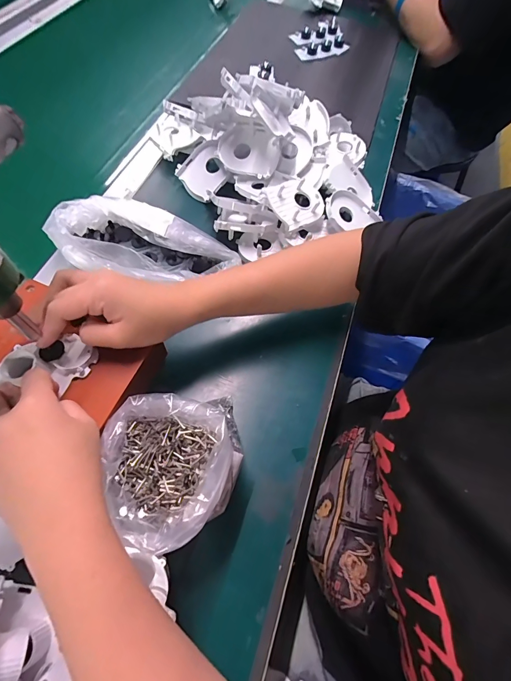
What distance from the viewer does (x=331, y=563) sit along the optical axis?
0.31m

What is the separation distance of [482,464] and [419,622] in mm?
91

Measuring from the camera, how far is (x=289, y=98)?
0.45 m

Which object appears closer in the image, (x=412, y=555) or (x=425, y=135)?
(x=412, y=555)

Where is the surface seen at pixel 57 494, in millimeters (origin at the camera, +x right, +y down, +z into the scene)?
(-118, 92, 202)

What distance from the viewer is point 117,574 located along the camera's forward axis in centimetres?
19.7

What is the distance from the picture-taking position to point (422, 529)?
0.659 ft

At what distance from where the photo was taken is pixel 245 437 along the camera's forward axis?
13.73 inches

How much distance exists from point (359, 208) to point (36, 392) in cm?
44.2

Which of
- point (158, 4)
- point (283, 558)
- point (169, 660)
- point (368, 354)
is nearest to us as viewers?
point (169, 660)

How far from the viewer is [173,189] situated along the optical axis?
20.37 inches

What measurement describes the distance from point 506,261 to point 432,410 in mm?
108

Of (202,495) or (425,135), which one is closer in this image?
(202,495)

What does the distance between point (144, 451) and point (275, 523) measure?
0.458ft

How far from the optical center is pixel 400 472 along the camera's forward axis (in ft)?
0.73

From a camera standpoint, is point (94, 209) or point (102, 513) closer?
point (102, 513)

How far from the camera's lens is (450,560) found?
0.605 ft

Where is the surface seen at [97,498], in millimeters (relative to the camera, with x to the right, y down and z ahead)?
(-100, 100, 214)

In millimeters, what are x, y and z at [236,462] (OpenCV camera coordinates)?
(-15, 97, 270)

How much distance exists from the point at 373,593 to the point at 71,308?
317 mm

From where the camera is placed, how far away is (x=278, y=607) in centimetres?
28.3

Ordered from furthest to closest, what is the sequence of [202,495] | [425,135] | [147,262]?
[425,135], [147,262], [202,495]

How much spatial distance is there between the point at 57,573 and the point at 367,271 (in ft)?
1.06
